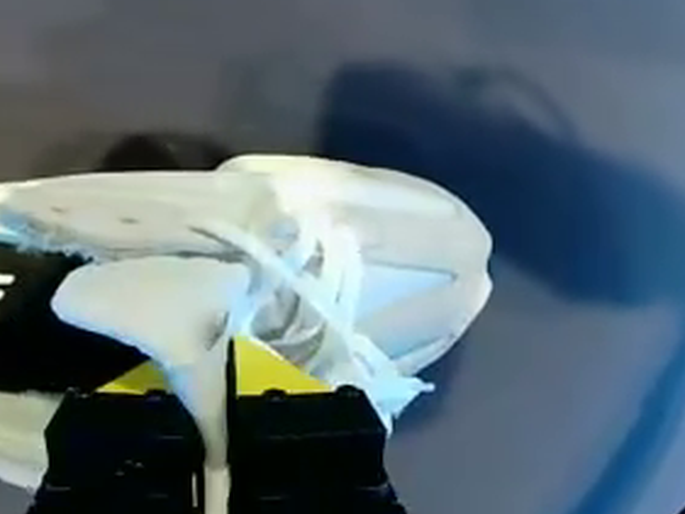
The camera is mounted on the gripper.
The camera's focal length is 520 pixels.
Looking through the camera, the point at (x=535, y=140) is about 29 centimeters away.
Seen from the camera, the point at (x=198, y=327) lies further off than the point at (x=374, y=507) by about 3 centimeters.
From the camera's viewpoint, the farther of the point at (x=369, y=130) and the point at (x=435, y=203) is the point at (x=369, y=130).
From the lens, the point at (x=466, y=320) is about 20 centimeters away.
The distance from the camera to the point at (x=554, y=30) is 30 centimeters.
